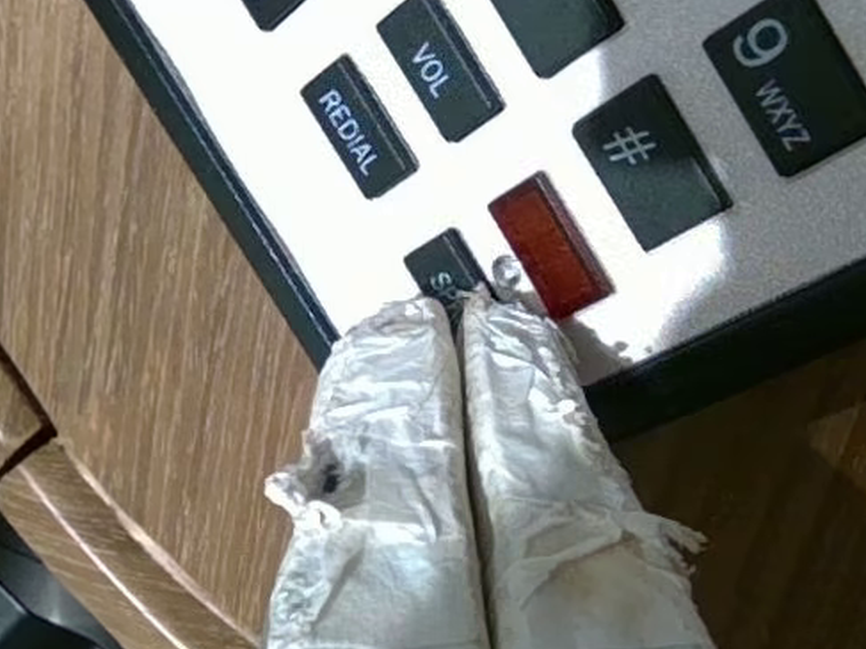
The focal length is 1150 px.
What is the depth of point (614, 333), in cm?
12.3
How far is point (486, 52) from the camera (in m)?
0.117
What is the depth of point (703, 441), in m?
0.160
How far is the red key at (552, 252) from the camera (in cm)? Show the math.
True size ≈ 1.5 cm
Endpoints: (514, 186), (586, 309)
Apparent size = √((586 − 514)² + (309 − 186)²) = 143 px
Distance from the camera = focal length × true size ÷ apparent size = 1150 × 1.5 ÷ 143 = 12.1 cm
